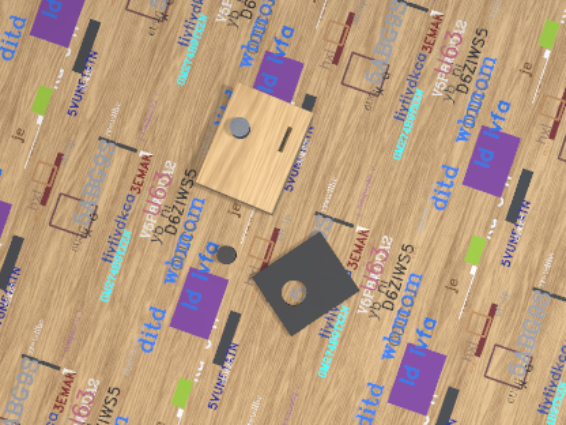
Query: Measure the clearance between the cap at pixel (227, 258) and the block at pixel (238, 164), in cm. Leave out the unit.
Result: 6.0
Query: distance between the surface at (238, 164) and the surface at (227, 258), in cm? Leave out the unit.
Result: 12.6
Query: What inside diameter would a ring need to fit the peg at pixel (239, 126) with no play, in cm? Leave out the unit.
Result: 2.5
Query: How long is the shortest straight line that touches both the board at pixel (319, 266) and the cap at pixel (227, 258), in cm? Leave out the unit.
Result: 3.2
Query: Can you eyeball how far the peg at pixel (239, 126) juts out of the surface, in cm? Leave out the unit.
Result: 1.8
